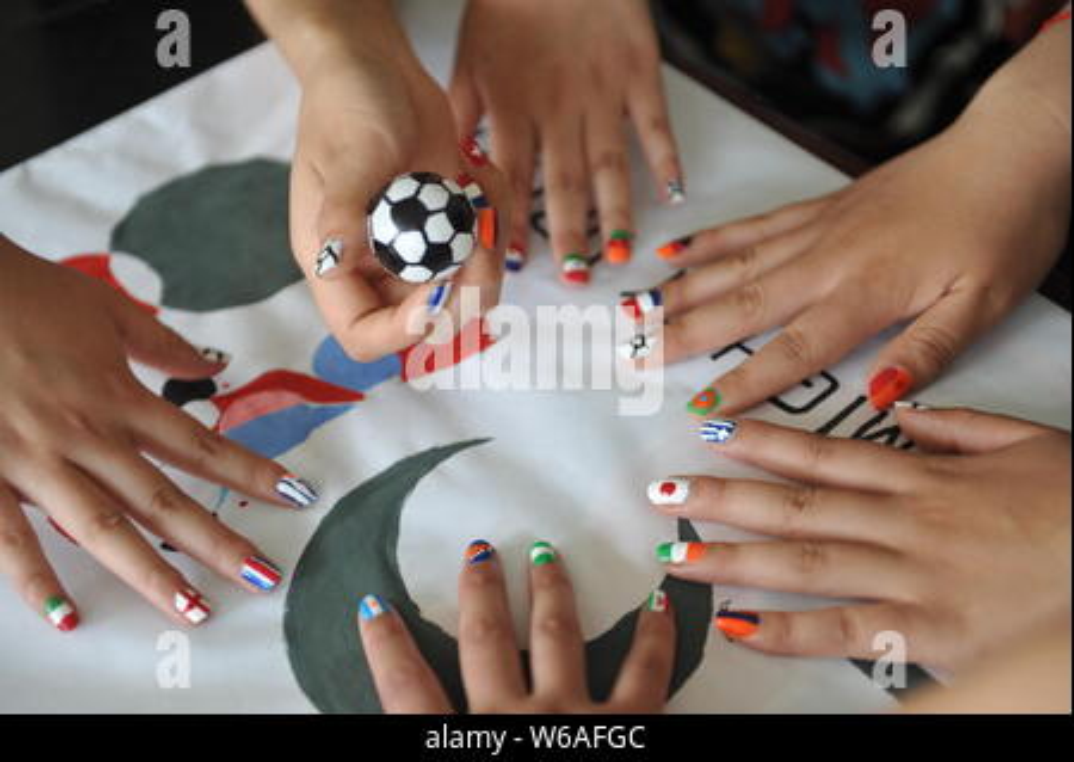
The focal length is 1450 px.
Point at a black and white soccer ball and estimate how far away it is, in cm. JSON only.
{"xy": [423, 228], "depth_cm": 50.7}
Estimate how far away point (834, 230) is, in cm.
59.4
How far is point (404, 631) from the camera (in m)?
0.51
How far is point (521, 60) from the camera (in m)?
0.68
